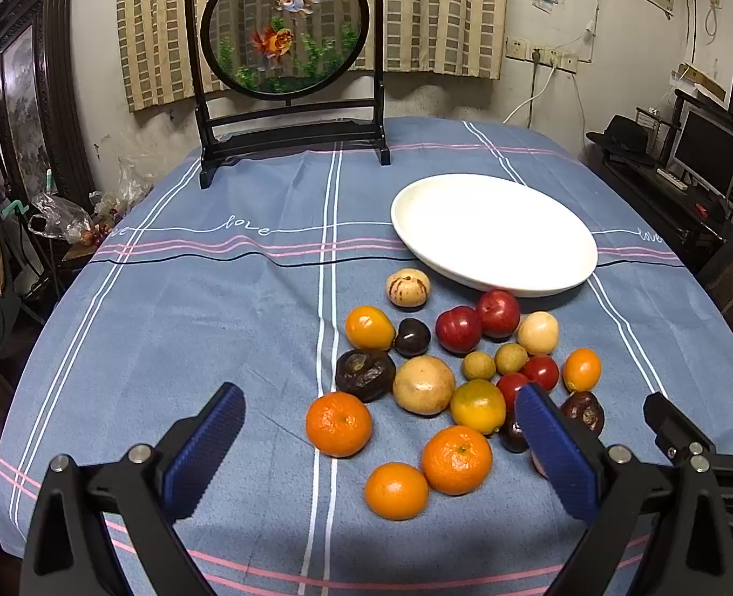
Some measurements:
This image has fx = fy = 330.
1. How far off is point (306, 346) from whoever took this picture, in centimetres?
The depth is 28 centimetres.
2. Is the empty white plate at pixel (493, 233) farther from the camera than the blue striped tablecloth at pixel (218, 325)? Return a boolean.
True
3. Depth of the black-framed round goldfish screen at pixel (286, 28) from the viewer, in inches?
Depth: 17 inches.
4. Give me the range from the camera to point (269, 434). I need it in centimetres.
The camera is 22 centimetres from point (269, 434).
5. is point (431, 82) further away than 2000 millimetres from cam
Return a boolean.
False
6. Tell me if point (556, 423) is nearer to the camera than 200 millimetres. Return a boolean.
True
